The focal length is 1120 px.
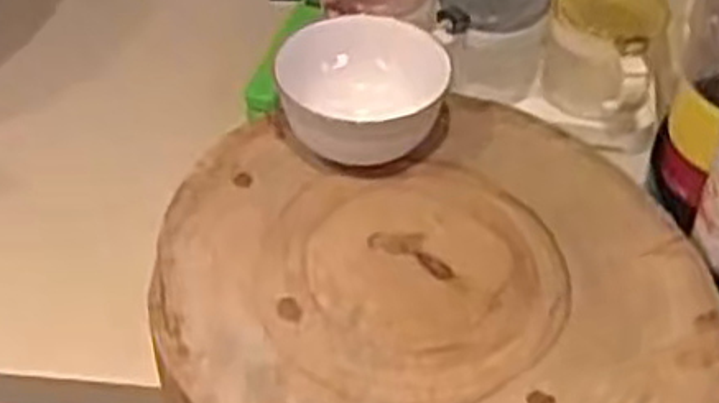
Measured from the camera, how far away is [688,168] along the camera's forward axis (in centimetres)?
76.0

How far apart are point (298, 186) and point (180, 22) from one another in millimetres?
320

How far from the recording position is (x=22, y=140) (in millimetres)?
811

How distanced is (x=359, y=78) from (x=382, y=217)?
104mm

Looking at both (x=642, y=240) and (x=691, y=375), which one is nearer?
(x=691, y=375)

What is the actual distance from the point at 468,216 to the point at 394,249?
0.055m

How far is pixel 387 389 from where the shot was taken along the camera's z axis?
608 mm

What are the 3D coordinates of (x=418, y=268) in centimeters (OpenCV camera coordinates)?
(3.5, 4.1, 67.5)

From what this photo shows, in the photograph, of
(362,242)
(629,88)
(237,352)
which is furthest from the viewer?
(629,88)

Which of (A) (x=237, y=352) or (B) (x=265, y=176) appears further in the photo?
(B) (x=265, y=176)

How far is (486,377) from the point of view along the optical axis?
0.617m

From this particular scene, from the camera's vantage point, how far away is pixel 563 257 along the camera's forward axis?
0.689m

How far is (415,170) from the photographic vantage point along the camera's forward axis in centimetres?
73.5

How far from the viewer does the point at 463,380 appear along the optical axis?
2.024 feet

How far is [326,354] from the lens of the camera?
62.3cm

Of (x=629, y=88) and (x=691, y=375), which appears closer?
(x=691, y=375)

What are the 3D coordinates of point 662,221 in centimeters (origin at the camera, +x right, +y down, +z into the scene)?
(18.8, 1.3, 70.7)

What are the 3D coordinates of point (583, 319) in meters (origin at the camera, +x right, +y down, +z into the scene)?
(0.129, 0.069, 0.648)

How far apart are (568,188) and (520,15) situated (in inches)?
6.96

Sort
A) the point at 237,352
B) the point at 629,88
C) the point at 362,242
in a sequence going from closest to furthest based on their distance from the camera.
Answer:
the point at 237,352 < the point at 362,242 < the point at 629,88

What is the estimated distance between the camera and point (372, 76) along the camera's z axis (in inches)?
29.12

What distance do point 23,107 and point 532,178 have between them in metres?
0.374

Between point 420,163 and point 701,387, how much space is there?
231 millimetres
